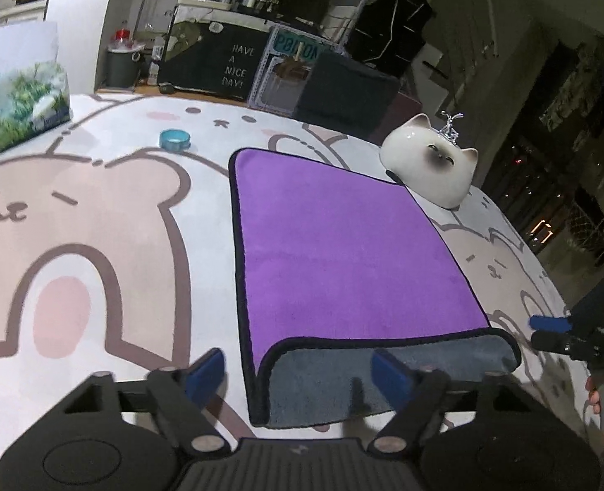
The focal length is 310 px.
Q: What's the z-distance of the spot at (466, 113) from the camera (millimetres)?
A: 2572 millimetres.
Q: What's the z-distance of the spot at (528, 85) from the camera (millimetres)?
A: 2047 millimetres.
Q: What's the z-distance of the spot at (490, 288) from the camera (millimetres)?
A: 384 millimetres.
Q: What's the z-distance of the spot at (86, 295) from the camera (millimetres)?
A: 169 millimetres.
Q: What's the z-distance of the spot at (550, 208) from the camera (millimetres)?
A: 2117 millimetres.
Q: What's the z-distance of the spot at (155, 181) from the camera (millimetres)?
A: 275 millimetres.
